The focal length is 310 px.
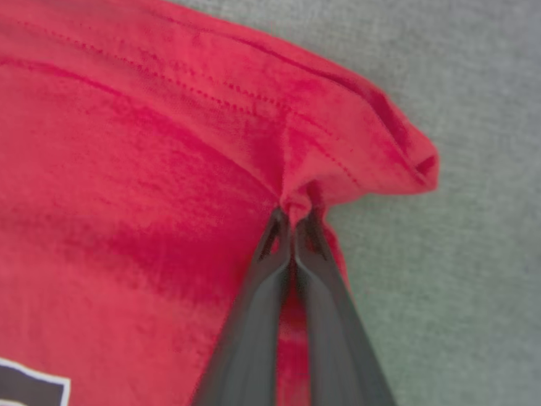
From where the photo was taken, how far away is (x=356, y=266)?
91 millimetres

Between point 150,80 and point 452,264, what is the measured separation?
0.106m

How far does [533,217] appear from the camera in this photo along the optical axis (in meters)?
0.084

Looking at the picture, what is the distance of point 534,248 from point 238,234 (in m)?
0.093

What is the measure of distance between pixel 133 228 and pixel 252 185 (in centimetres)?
4.0

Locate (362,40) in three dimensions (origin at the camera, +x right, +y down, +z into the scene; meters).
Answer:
(0.024, -0.042, 0.076)

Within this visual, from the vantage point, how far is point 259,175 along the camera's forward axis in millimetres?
90

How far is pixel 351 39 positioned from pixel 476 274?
0.079 metres

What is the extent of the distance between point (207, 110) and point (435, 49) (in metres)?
0.065

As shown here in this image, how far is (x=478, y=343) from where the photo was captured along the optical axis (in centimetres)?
9.5

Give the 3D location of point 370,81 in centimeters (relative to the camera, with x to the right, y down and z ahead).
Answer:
(2.7, -3.2, 7.8)

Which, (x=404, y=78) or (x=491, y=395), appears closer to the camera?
(x=404, y=78)

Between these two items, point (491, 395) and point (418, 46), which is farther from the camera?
point (491, 395)

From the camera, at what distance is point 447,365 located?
9.8 centimetres

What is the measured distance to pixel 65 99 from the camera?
9.4cm

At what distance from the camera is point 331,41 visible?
7.6 centimetres

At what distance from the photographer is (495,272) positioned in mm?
89

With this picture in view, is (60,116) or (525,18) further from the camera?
(60,116)

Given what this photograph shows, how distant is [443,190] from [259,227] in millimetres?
56

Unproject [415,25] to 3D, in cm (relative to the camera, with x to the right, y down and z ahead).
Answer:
(3.8, -4.7, 7.4)

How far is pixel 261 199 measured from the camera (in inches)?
3.61
